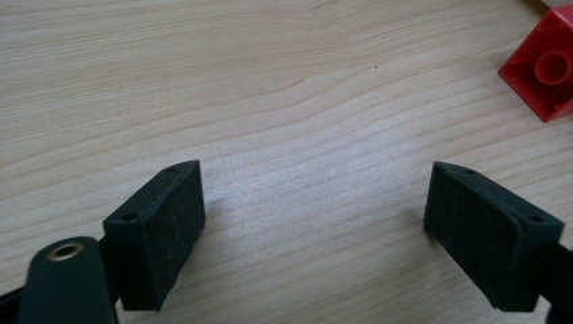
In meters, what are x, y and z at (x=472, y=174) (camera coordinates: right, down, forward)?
(0.049, 0.003, 0.076)

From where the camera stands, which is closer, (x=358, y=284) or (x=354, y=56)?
(x=358, y=284)

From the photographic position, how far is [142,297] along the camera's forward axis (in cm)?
6.1

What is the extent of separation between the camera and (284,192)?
0.109 meters

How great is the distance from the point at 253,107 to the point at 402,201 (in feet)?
0.233

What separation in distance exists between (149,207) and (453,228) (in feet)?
0.247

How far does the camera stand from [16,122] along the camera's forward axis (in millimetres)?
122

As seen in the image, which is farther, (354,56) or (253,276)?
(354,56)

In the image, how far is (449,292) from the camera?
93 millimetres

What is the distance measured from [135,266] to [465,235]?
0.251ft

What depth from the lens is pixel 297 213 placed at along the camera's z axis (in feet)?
0.343

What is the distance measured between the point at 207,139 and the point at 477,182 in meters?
0.093

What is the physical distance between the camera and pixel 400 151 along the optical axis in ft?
0.383

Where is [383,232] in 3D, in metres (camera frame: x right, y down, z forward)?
(0.033, 0.024, 0.102)

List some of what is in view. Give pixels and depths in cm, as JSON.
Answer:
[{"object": "red brick", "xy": [546, 72], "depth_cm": 11.9}]

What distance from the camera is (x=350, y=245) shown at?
0.327ft

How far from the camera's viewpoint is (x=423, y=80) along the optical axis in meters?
0.135

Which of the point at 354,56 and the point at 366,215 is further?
the point at 354,56
